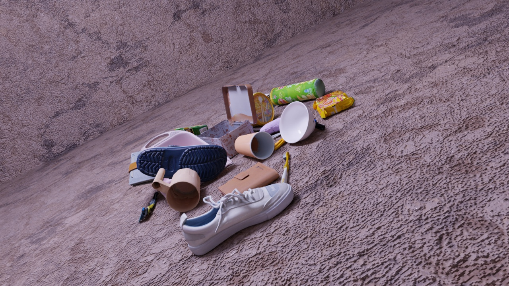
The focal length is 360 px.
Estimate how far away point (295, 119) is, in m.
1.003
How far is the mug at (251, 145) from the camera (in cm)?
106.3
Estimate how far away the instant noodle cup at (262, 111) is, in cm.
131.3
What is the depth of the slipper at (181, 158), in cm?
105.1
